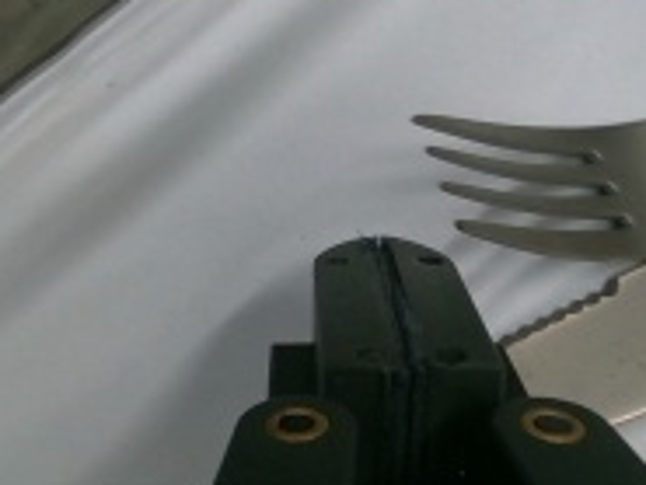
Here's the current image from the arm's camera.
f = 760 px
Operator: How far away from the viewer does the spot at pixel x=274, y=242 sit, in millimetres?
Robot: The spot at pixel x=274, y=242 sits 122 mm from the camera.
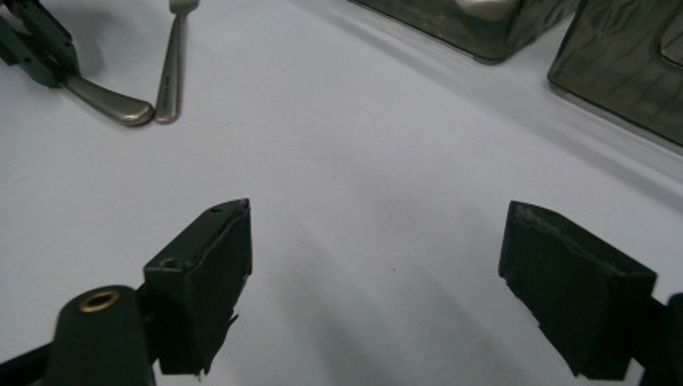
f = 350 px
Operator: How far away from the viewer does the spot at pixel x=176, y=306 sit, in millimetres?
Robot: The spot at pixel x=176, y=306 sits 61 mm from the camera.
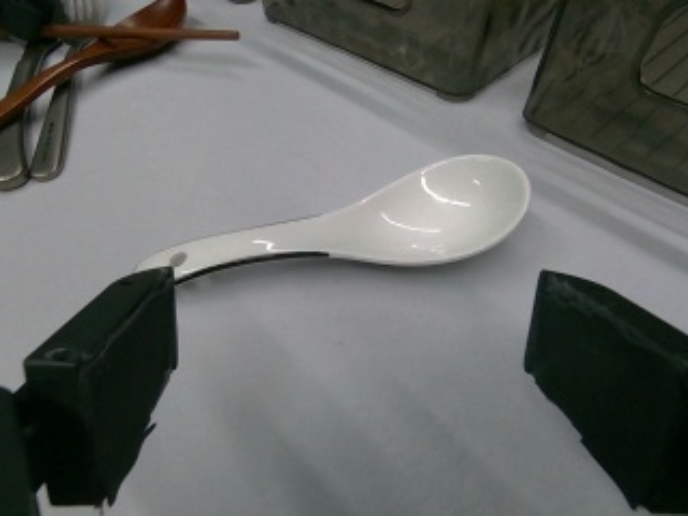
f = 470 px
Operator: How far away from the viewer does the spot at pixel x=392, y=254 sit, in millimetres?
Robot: The spot at pixel x=392, y=254 sits 149 mm from the camera.
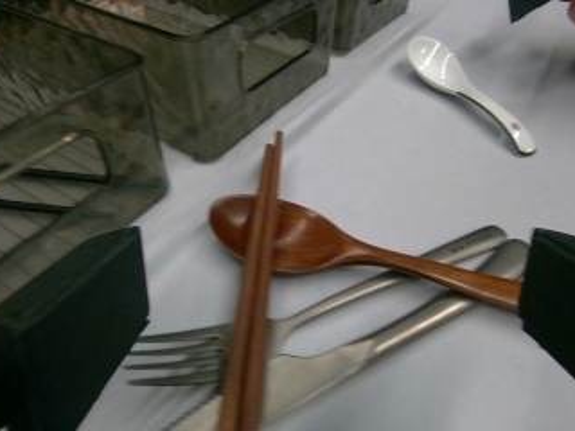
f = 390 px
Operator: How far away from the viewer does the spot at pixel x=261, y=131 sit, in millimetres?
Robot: The spot at pixel x=261, y=131 sits 262 mm from the camera.
